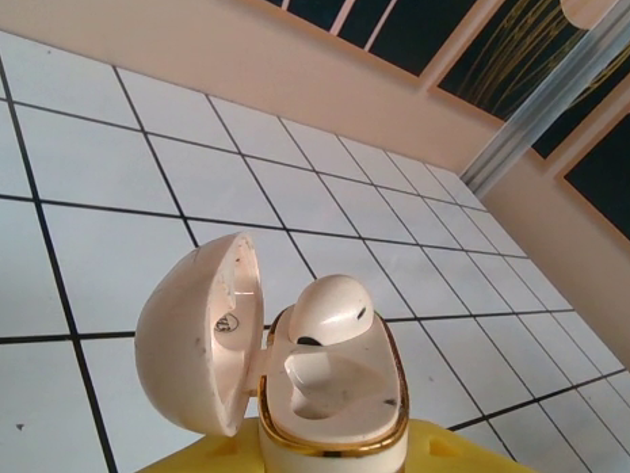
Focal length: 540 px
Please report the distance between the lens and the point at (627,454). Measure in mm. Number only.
519
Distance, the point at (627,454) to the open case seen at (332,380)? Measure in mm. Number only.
566
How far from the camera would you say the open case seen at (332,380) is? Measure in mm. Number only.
86
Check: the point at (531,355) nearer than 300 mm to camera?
No.
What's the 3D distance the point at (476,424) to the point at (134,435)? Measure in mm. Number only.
271
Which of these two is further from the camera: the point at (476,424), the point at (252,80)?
point at (252,80)
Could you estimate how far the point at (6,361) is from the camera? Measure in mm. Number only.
236
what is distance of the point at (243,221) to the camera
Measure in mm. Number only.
430
